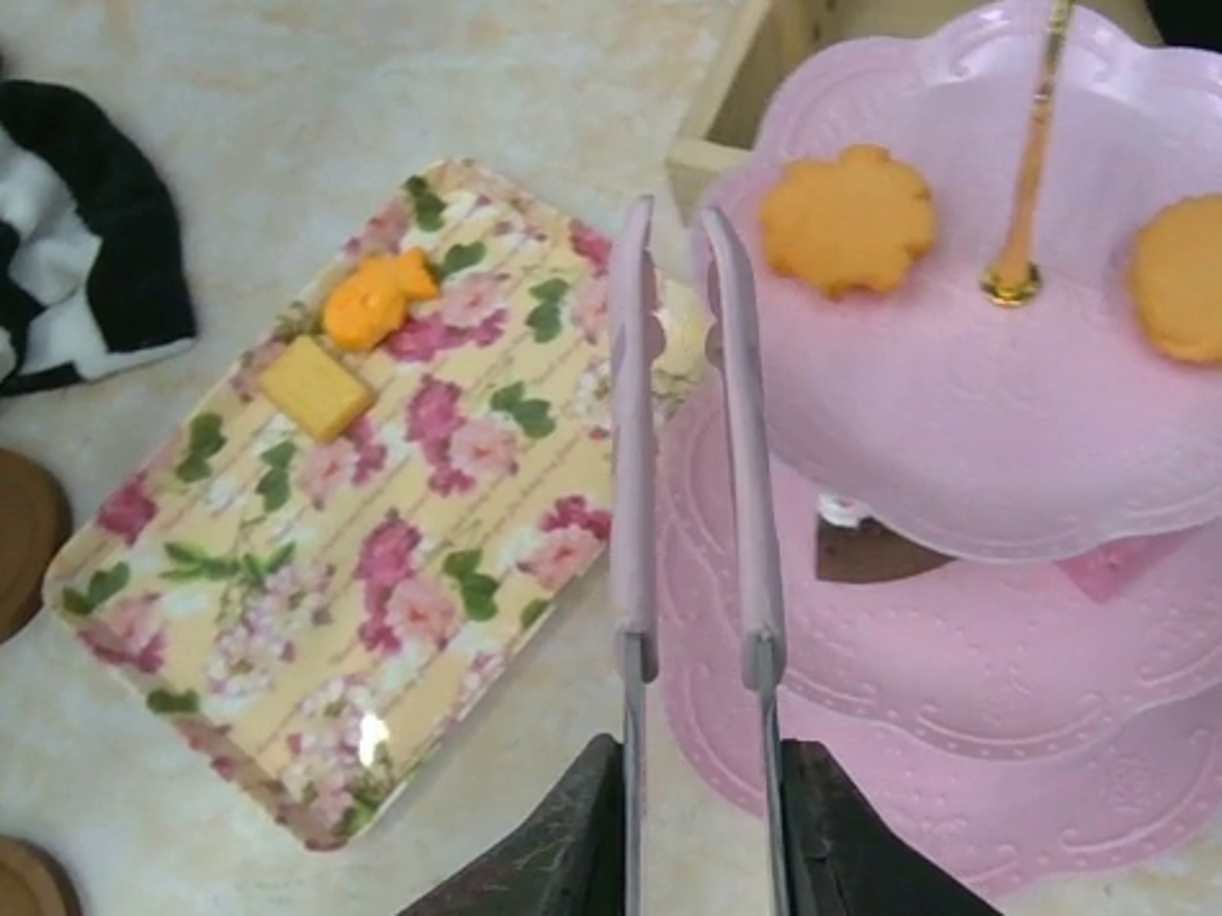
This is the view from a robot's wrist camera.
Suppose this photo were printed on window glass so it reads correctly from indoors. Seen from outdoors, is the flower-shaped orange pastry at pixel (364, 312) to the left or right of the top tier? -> right
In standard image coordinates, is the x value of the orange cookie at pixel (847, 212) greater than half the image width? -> yes
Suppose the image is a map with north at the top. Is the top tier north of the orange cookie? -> no
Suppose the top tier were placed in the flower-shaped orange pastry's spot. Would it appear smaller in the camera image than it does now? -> yes
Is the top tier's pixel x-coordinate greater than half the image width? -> yes
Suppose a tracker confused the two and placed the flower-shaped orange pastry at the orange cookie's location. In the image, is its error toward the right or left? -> right
